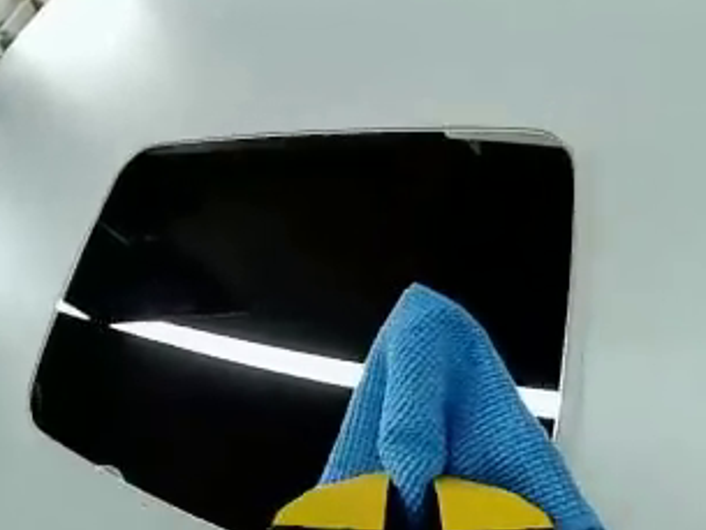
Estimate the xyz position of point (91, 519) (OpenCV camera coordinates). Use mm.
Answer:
(-109, 104, 160)

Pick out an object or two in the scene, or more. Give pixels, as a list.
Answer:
- mirror (313, 288)

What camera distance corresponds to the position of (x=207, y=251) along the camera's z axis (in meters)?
0.197

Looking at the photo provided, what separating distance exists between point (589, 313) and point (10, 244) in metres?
0.342

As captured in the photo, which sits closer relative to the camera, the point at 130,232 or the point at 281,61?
the point at 130,232

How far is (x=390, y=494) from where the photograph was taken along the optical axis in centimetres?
9.4

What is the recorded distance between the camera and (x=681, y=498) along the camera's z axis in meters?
0.101

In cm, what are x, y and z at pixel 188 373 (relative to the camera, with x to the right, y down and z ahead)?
(-6.1, 4.0, 17.1)

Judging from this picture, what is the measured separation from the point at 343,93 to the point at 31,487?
243mm

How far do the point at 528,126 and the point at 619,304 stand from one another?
80 millimetres

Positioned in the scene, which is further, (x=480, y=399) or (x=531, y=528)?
(x=480, y=399)

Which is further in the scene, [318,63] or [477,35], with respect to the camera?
[318,63]

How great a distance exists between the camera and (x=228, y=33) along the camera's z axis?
0.967ft

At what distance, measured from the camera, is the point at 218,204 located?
0.682 ft

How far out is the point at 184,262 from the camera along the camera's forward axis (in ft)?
0.652

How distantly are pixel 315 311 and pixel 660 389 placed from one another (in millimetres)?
113

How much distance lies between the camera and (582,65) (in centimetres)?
18.2

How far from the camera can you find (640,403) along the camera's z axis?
0.118 meters
